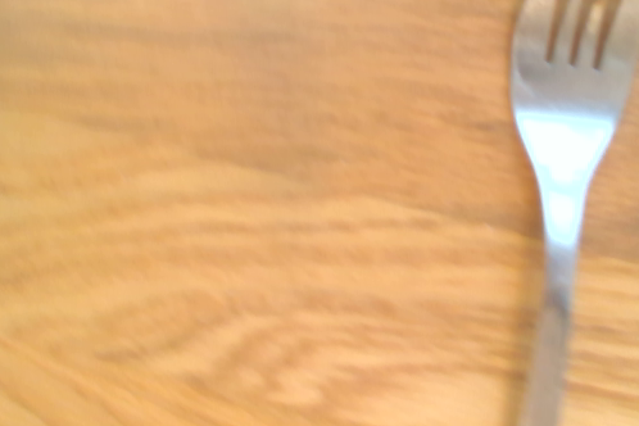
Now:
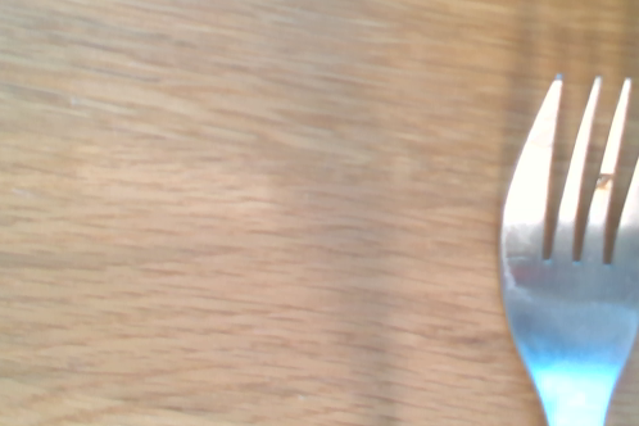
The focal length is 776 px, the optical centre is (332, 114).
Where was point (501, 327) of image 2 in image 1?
[506, 117]
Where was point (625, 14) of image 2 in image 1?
out of view
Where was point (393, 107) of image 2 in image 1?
out of view
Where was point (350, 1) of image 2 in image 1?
out of view
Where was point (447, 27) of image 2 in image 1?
out of view
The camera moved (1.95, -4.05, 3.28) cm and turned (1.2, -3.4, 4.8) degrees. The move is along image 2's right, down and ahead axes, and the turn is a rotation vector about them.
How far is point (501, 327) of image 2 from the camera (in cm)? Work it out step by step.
In image 1: (506, 117)
Lens distortion: small
Without the rotation = (506, 117) rotated by (-1.2, 3.4, -4.8) degrees = (555, 117)
Disparity in y = 117 − 327 = -210 px
Pixels from centre = 117 − 114 = 3 px
Depth = (focal length × move down − pixels from centre × move ahead) / disparity = (776 × (-4.05) − 3 × 3.28) / (-210) = (-3142.8 − 9.84) / (-210) = -3152.64 / (-210) = 15.0 cm
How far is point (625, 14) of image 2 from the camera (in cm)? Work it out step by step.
In image 1: out of view, so can't triangulate
Depth ≈ 15.0 cm
